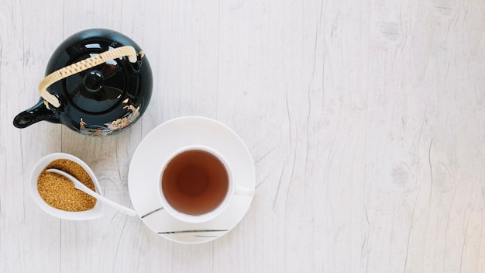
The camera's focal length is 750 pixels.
Question: Tell me if the white bowl at (58, 212) is beyond 200 cm from the camera. Write 1 for yes and 0 for no.
Answer: 0

Question: Between the rattan teapot handle wrap at (81, 68) and the white saucer at (153, 167), what's closest to the camera? Tell me briefly.
Answer: The rattan teapot handle wrap is closer.

Question: distance from camera to the black teapot at (94, 84)? Tell me briefly.
Answer: 81.7 cm or so.

Question: What's the z-distance of the white teacup at (197, 184) from the camera? Tell me briefly.
Answer: Looks like 90.6 cm.

